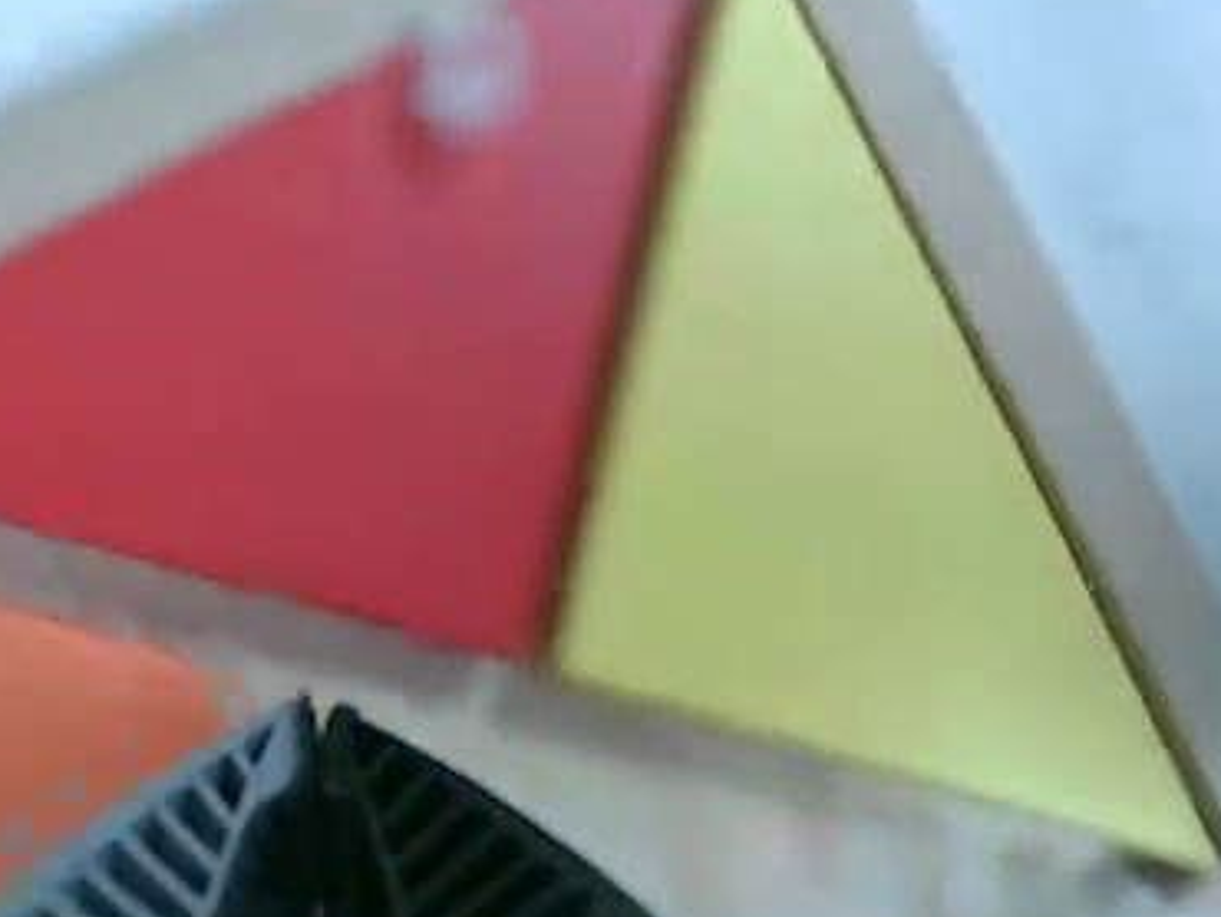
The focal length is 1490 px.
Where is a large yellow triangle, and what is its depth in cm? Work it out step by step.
Location: (823, 559)
Endpoints: (568, 591), (982, 386)
Span in the image = sqrt((982 - 568)^2 + (591 - 386)^2) = 462 px
True span: about 4.4 cm
Depth = focal length * true span / span in the image = 1490 * 4.4 / 462 = 14.2 cm
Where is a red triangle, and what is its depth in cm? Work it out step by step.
Location: (305, 371)
Endpoints: (194, 160), (443, 640)
Span in the image = sqrt((443 - 194)^2 + (640 - 160)^2) = 541 px
True span: about 4.5 cm
Depth = focal length * true span / span in the image = 1490 * 4.5 / 541 = 12.4 cm
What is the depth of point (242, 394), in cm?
12.3
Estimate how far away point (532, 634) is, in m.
0.128
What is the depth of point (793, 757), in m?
0.137
